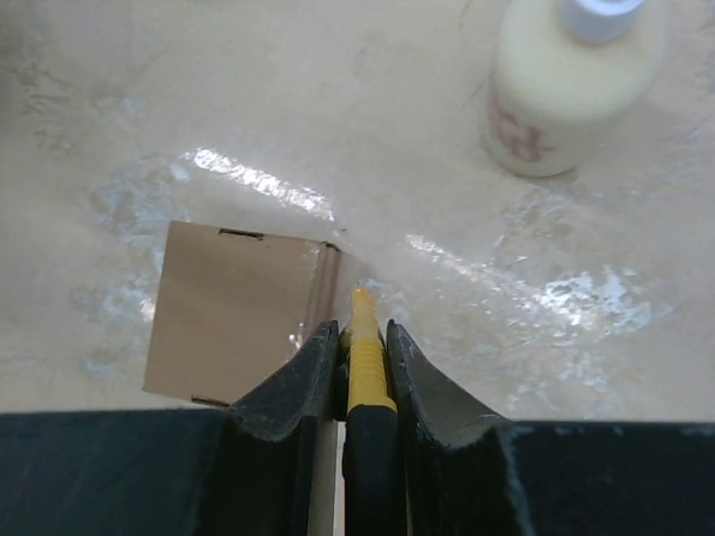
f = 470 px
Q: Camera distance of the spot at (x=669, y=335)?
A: 0.298 meters
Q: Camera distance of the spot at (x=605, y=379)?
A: 0.304 meters
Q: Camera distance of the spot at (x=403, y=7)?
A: 0.348 meters
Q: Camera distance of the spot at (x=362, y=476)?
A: 0.079 meters
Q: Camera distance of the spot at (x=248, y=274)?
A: 0.291 meters
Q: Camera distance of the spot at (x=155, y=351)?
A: 0.300 meters
